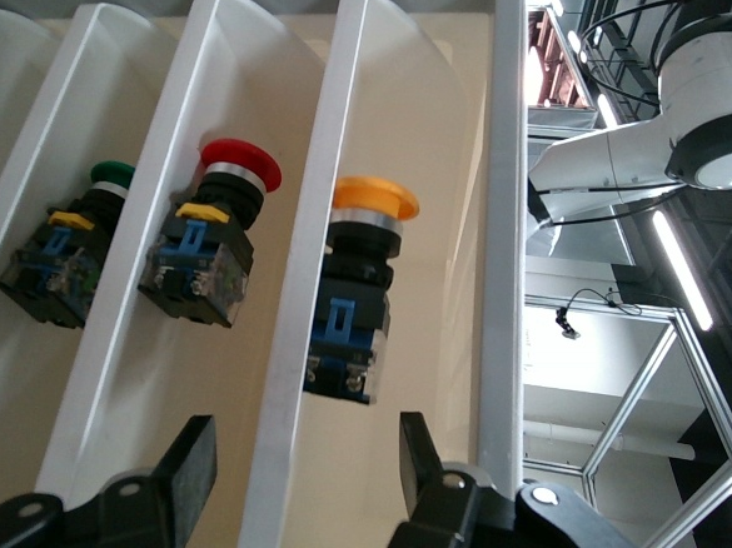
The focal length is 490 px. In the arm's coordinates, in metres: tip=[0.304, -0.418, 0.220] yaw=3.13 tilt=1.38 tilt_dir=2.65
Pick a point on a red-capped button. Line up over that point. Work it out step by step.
Red-capped button: pixel (218, 249)
Spot straight below the gripper: (129, 404)
Offset right in the picture ≈ 0.048 m
Offset up in the picture ≈ 0.041 m
Picture right, in the arm's axes = (cos(yaw), sin(yaw)) = (cos(3.13), sin(3.13)) = (-1.000, 0.012)
Picture up, in the arm's axes = (-sin(yaw), cos(yaw)) = (-0.012, -1.000)
Move = offset right × picture right + offset up × picture up = 0.048 × (-1.000, 0.012) + 0.041 × (-0.012, -1.000) = (-0.048, -0.040) m
Goal = tip + move = (0.304, -0.418) + (-0.048, -0.040) = (0.256, -0.458) m
Length of the move = √((-0.048)² + (-0.040)²) = 0.062 m
Lined up before moving (within 0.02 m)? 0.062 ≥ 0.02, so no
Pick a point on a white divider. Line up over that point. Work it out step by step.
White divider: pixel (297, 323)
Spot straight below the gripper: (129, 404)
Offset right in the picture ≈ 0.012 m
Offset up in the picture ≈ 0.039 m
Picture right, in the arm's axes = (cos(yaw), sin(yaw)) = (cos(3.13), sin(3.13)) = (-1.000, 0.012)
Picture up, in the arm's axes = (-sin(yaw), cos(yaw)) = (-0.012, -1.000)
Move = offset right × picture right + offset up × picture up = 0.012 × (-1.000, 0.012) + 0.039 × (-0.012, -1.000) = (-0.012, -0.039) m
Goal = tip + move = (0.304, -0.418) + (-0.012, -0.039) = (0.292, -0.457) m
Length of the move = √((-0.012)² + (-0.039)²) = 0.041 m
Lined up before moving (within 0.02 m)? 0.041 ≥ 0.02, so no
